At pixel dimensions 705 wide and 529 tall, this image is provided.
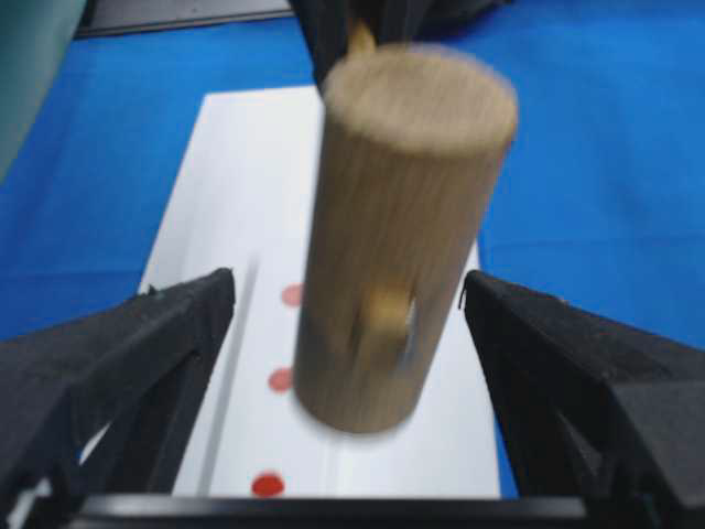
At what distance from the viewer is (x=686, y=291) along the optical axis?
0.42m

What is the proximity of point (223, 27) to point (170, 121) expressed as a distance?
0.16 m

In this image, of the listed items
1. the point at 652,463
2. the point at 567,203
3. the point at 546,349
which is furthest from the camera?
the point at 567,203

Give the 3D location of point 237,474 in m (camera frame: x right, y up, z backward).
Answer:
(-0.052, -0.108, -0.356)

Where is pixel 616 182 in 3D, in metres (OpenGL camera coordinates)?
(0.196, 0.056, -0.497)

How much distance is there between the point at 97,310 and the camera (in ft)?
1.55

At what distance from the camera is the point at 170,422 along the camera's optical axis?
0.434 feet

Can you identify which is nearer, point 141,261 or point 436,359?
point 436,359

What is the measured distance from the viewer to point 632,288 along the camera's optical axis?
1.415 ft

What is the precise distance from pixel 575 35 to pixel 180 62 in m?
0.37

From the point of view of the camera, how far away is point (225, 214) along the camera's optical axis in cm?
52.3

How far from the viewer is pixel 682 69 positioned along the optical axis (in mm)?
576

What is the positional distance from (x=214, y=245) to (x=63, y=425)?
1.365ft

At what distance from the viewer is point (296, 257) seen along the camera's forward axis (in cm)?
45.9

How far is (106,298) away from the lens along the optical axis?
0.48 meters

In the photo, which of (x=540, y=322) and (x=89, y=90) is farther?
(x=89, y=90)

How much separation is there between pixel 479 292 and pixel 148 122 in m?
0.53

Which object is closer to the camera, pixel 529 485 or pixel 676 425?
pixel 676 425

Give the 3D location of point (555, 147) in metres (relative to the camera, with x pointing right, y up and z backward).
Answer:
(0.163, 0.086, -0.532)

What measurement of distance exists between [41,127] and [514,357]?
23.99 inches

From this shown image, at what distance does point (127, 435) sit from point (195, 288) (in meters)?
0.03

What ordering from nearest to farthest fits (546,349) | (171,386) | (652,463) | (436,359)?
(652,463)
(546,349)
(171,386)
(436,359)

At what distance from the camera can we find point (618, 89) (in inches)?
22.42
